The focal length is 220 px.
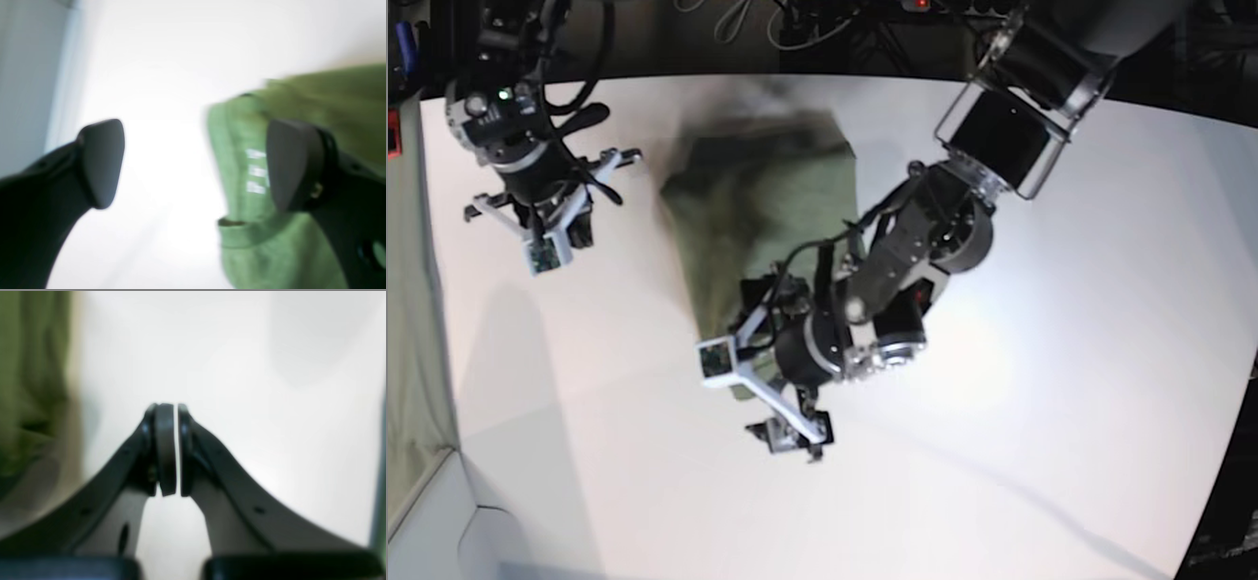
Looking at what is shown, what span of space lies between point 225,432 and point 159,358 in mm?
87

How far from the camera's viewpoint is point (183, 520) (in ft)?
0.595

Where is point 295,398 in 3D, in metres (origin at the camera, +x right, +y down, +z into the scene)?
(0.099, -0.036, 0.223)

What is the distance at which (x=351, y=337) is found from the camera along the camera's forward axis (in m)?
0.249

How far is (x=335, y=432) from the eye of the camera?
23.0cm

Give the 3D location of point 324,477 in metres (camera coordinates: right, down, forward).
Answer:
(0.125, 0.040, 0.221)

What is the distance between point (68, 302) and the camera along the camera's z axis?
0.175m

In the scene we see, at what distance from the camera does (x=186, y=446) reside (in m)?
0.092

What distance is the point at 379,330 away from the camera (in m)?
0.261

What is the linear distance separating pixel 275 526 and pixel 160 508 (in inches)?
5.37

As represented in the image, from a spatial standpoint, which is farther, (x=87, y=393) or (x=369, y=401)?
(x=369, y=401)

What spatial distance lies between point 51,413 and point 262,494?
166 millimetres

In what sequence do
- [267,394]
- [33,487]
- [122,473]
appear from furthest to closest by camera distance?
[267,394] > [33,487] > [122,473]

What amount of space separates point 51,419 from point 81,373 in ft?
0.146

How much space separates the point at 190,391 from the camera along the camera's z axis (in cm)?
19.6

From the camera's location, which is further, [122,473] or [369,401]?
[369,401]

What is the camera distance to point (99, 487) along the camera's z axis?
0.064m

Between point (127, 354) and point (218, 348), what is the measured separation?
84 millimetres

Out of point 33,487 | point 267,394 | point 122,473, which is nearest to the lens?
point 122,473

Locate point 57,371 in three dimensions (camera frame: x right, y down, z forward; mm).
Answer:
(-108, -51, 167)

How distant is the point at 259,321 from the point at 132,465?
0.685 feet

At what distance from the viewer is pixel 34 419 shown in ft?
0.514
